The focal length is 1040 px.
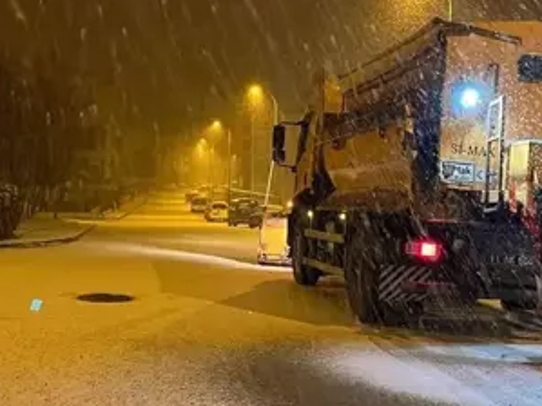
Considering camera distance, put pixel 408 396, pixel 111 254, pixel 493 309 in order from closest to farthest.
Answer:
pixel 408 396 < pixel 493 309 < pixel 111 254

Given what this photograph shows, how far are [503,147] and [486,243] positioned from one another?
45.5 inches

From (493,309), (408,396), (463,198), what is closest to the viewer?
(408,396)

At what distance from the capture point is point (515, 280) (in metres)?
12.4

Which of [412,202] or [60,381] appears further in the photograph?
[412,202]

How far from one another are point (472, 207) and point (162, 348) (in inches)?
163

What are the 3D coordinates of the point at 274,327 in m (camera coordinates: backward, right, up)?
(-12.97, 0.04, -1.55)

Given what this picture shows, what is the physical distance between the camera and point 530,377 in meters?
9.93

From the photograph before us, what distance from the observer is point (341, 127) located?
678 inches

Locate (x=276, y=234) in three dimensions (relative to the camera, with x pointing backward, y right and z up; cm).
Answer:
(-2225, 11, -68)

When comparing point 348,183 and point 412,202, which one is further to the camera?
point 348,183

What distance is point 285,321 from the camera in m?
13.5

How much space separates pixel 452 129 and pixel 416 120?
1.59ft

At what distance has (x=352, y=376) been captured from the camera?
31.8 ft

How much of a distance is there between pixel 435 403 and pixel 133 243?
21.7 meters

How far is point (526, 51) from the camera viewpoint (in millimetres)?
12670

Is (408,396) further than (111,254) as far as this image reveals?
No

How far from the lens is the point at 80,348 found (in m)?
10.8

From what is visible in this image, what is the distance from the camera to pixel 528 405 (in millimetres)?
8635

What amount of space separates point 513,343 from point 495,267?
92 centimetres

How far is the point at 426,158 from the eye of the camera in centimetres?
1249

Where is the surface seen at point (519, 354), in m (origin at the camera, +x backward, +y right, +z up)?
(-11.39, 2.70, -1.65)

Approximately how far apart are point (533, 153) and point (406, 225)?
1738 mm
